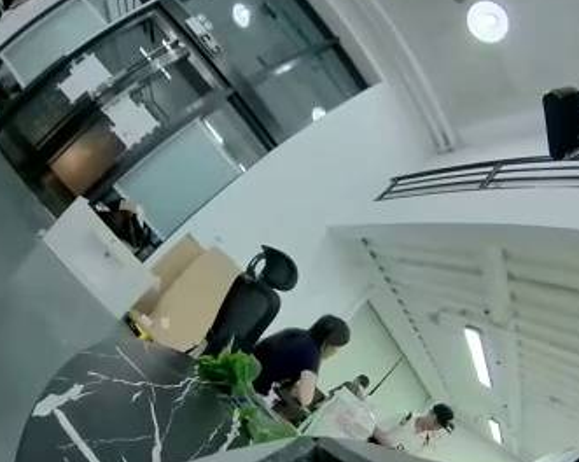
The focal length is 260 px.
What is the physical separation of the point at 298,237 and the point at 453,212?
1844 mm

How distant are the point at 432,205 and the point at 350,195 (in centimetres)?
150.2

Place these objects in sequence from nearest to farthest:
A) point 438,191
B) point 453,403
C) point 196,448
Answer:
1. point 196,448
2. point 438,191
3. point 453,403

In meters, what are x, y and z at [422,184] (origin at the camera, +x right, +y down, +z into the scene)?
(1.714, -0.674, 3.325)

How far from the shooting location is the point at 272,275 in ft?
3.98

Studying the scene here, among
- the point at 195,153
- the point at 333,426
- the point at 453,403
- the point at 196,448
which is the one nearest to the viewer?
the point at 196,448

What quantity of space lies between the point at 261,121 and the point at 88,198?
2.26 m

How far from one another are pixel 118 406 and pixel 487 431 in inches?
248.31

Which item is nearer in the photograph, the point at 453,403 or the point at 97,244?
the point at 97,244

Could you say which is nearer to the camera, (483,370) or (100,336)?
(100,336)

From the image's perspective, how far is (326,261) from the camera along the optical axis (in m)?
3.47

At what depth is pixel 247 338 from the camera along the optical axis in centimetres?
98.0

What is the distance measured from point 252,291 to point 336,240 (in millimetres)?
2511

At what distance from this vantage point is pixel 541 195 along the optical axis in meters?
1.44

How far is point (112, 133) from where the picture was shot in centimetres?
288.6

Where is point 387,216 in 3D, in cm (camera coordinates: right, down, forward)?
(98.8, -17.9, 264.5)

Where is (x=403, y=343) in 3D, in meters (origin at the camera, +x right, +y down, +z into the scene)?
(1.997, 1.896, 4.037)

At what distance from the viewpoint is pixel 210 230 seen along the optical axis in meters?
2.96

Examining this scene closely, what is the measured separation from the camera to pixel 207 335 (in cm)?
113.0

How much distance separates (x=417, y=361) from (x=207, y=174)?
4.67 metres

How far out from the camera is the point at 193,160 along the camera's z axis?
3268 millimetres

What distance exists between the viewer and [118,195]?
290.7 centimetres

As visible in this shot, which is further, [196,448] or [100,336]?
[100,336]
